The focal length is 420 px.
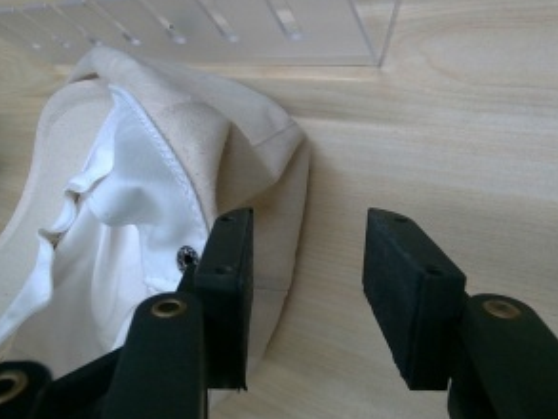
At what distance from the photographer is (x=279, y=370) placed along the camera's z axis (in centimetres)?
19.7

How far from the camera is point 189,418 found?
0.160 feet

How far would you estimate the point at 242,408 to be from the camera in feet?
0.66

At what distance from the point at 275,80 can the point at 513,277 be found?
15.9cm

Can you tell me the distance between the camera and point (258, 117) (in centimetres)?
19.3

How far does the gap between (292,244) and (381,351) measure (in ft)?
0.20

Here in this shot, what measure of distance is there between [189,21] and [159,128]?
10.5cm

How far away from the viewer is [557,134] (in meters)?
0.17

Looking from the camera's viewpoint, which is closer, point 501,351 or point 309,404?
point 501,351

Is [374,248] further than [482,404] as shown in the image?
Yes

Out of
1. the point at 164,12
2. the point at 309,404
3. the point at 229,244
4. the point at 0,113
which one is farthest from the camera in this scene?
the point at 0,113

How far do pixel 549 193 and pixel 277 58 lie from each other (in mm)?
150

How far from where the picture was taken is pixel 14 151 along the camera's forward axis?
1.160 ft

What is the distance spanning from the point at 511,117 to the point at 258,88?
134 mm

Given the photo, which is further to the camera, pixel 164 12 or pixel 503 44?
pixel 164 12

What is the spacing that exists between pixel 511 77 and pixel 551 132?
3.1 centimetres

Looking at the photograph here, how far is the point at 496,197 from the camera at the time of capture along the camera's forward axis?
6.83 inches

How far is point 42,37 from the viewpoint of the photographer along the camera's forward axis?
0.985 feet

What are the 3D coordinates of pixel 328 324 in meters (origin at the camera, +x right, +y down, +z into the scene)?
(0.023, 0.054, 0.192)

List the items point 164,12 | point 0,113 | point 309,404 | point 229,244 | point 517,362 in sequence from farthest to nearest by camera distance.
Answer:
point 0,113, point 164,12, point 309,404, point 229,244, point 517,362

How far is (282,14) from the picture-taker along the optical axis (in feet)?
0.64

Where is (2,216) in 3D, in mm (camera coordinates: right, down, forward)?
(-229, 6, 338)

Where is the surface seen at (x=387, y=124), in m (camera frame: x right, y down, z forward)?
(0.053, -0.041, 0.203)
